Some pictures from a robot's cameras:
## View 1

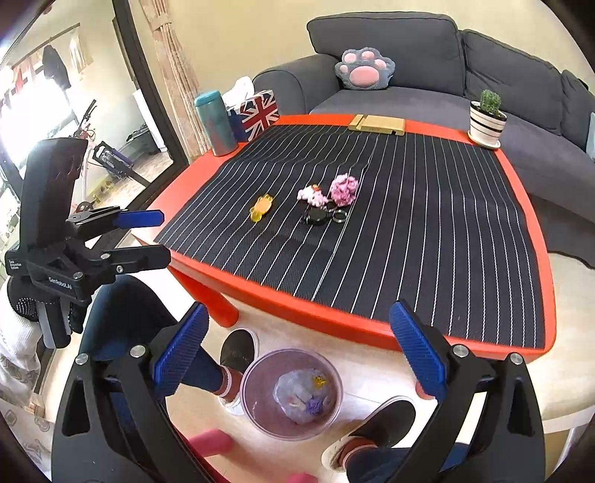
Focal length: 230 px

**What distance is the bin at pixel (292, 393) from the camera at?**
Somewhere near 52 centimeters.

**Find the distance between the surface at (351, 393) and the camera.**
Its depth is about 52 centimeters.

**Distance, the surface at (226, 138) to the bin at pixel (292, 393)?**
Approximately 67 centimeters.

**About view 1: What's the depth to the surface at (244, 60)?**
That's 103 centimeters.

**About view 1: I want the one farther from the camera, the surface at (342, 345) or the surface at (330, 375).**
The surface at (342, 345), I'd say.

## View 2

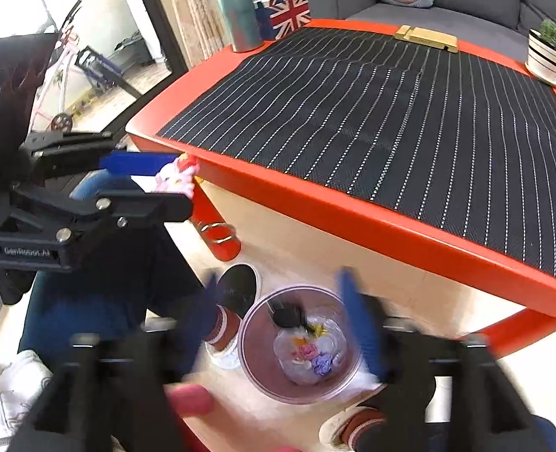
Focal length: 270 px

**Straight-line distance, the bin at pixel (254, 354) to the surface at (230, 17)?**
Roughly 64 centimeters.

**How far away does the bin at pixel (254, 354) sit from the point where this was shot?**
I'd estimate 46 centimeters.

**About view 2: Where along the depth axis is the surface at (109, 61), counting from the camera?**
It's about 121 centimeters away.

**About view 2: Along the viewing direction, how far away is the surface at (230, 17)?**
About 39 centimeters from the camera.

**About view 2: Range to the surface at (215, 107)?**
33 centimeters or so.

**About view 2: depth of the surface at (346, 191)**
It's roughly 21 centimeters from the lens.

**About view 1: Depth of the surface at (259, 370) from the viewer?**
That's 45 centimeters.

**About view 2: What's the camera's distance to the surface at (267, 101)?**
31 centimeters.

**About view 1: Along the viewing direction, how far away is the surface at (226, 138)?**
Looks like 49 centimeters.

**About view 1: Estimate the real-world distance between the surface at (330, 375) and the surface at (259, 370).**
The distance is about 16 centimeters.

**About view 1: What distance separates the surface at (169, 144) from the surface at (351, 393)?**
Roughly 181 centimeters.

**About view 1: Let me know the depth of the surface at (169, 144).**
I'd say 140 centimeters.

